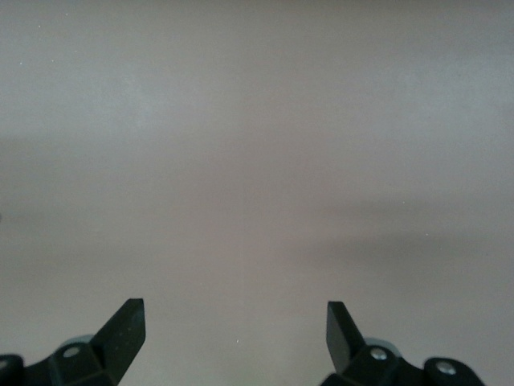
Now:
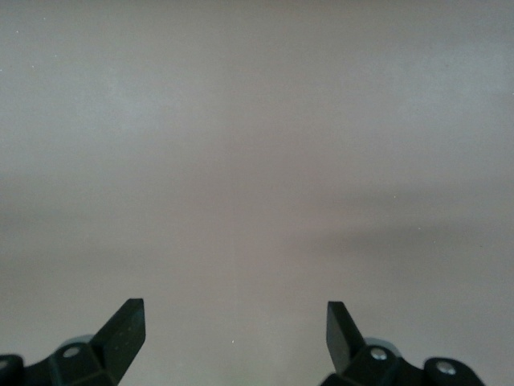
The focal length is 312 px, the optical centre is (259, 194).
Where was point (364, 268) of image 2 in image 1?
[370, 272]
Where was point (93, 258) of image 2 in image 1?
[102, 252]
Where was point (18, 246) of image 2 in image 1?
[28, 237]
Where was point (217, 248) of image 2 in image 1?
[225, 246]
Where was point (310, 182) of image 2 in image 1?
[320, 185]
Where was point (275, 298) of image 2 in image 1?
[281, 299]
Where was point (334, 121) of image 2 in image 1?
[347, 126]
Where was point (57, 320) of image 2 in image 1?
[63, 312]
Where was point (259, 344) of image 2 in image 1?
[262, 344]
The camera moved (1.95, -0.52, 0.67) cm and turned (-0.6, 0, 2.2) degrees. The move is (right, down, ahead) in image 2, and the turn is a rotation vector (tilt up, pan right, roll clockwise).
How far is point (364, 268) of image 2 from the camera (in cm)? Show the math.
In image 1: (370, 272)
Lens distortion: small
Corrected for the turn = (370, 272) rotated by (0.6, 0, -2.2) degrees = (373, 264)
Shift in x = 373 - 364 = 9 px, too small to triangulate
Estimated depth ≈ 59.7 cm
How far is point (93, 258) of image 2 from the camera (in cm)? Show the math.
In image 1: (102, 252)
Lens distortion: small
Corrected for the turn = (102, 252) rotated by (0.6, 0, -2.2) degrees = (105, 255)
Shift in x = 105 - 93 = 12 px
Pixels from centre = 105 - 259 = -154 px
Depth = (focal length × move right - pixels from centre × move ahead) / shift = (312 × 1.95 - (-154) × 0.67) / 12 = (608.4 - (-103.18)) / 12 = 711.58 / 12 = 59.3 cm
